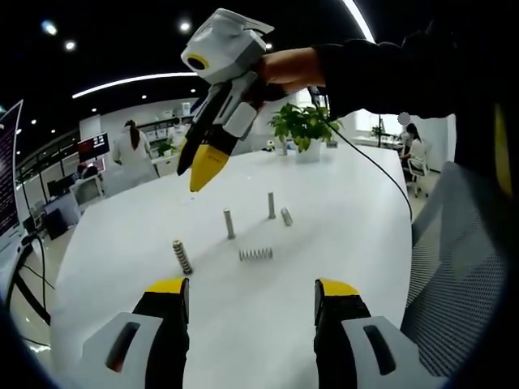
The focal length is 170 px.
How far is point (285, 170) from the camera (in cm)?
74.7
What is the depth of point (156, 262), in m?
0.257
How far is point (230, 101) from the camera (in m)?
0.145
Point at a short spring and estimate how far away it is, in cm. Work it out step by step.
Position in the image: (263, 253)
Opposite edges: (239, 255), (271, 253)
Apparent size = √((271 - 239)² + (255 - 253)²) = 32 px
Actual size ≈ 5.2 cm
Distance from the camera = focal length · actual size / apparent size = 170 · 5.2 / 32 = 27.6 cm
